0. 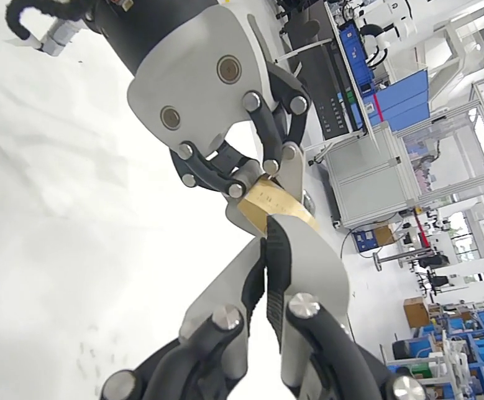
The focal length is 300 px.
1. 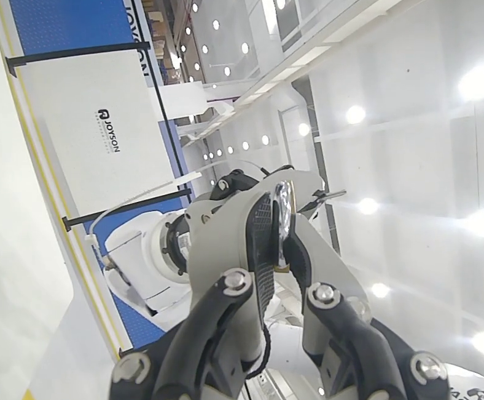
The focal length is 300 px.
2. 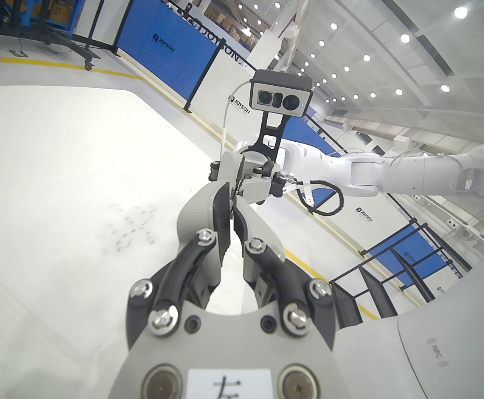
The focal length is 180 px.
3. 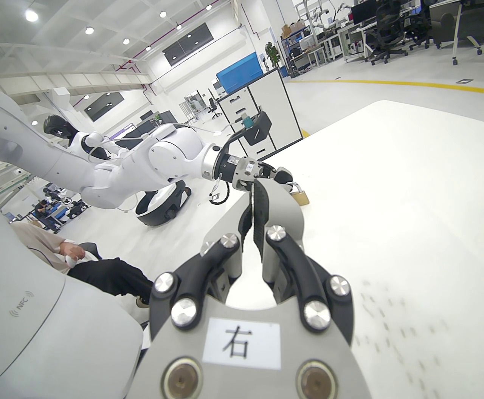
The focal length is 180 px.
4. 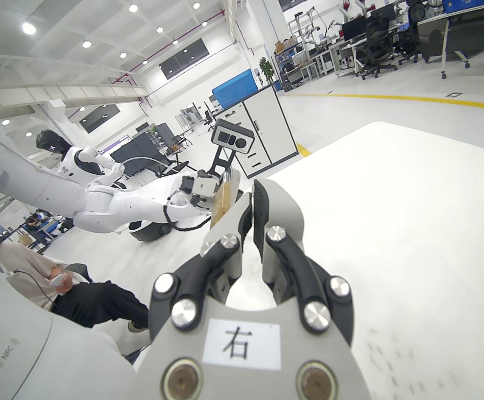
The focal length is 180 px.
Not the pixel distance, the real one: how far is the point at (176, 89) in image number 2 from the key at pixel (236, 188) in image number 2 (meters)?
3.43 meters
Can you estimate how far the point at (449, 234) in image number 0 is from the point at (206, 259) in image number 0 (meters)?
6.42 meters
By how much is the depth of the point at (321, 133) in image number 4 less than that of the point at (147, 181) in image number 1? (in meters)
0.45 meters
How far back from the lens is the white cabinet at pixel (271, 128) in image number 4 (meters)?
2.06 meters
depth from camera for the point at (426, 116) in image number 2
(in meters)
4.38 meters
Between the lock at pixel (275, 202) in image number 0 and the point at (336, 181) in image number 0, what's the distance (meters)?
3.66 meters
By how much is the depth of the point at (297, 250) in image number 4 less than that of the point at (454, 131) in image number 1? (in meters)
3.96 meters
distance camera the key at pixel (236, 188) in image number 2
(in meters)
0.15 meters
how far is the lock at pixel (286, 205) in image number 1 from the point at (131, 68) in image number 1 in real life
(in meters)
3.20 meters
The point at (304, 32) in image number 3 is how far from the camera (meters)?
5.11 meters
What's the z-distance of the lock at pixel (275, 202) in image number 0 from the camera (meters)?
0.16 meters
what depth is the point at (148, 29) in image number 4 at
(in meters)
4.69 meters
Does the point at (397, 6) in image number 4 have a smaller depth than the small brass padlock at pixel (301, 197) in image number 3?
Nope
